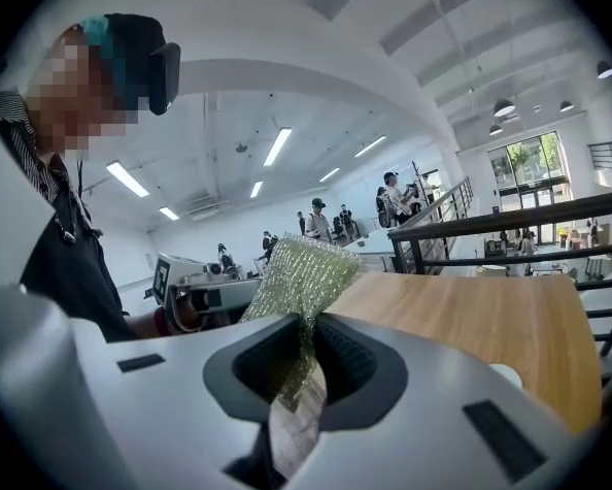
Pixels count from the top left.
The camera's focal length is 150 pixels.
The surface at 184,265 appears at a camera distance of 18 centimeters.
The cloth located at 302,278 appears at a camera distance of 12 centimeters.
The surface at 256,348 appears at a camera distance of 6 centimeters.
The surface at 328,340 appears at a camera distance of 9 centimeters.
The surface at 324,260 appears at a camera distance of 12 centimeters.
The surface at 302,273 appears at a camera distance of 12 centimeters.
